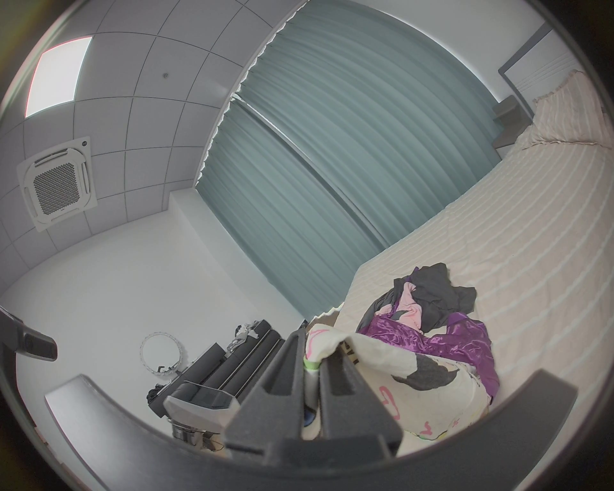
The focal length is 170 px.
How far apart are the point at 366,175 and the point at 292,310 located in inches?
79.00

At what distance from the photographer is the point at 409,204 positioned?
49.86 inches

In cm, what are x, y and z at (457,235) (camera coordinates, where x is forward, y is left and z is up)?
(61.1, -71.7, 4.6)

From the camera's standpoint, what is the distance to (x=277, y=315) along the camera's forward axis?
2148 millimetres

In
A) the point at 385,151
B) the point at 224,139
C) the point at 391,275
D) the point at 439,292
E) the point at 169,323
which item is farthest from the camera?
the point at 224,139

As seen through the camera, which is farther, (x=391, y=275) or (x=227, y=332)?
(x=227, y=332)

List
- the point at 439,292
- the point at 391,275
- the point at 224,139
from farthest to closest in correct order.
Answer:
the point at 224,139, the point at 391,275, the point at 439,292

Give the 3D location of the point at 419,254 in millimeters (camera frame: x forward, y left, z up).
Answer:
(789, -614, -51)

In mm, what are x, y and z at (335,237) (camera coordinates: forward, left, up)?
(1700, -299, 86)

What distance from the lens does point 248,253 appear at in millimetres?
2357

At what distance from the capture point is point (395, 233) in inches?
55.27

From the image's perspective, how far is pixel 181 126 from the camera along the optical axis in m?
1.38

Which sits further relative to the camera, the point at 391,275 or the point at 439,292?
the point at 391,275

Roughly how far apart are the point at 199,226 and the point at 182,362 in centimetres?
177.6

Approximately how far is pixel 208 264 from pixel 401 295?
2.35 m

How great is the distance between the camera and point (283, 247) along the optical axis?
80.46 inches

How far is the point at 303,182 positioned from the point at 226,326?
78.77 inches

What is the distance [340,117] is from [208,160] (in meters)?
1.95

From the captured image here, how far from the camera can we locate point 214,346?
1436 millimetres

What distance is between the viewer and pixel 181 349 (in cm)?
139.2

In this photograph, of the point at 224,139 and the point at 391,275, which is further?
the point at 224,139

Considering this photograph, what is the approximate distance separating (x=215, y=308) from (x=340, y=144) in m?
2.37

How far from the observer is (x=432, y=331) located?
37.4 centimetres
